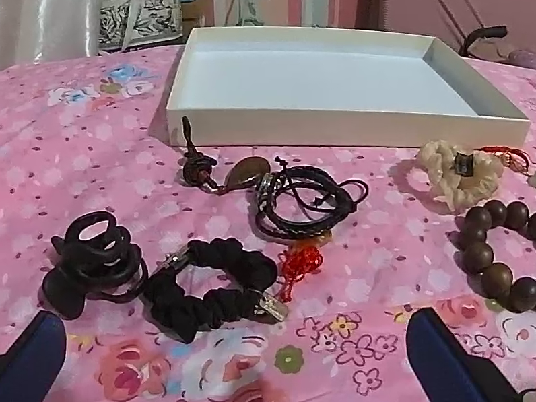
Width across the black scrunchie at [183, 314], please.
2.6 inches
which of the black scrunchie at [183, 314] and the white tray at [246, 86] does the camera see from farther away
the white tray
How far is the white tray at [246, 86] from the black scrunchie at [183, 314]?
11.2 inches
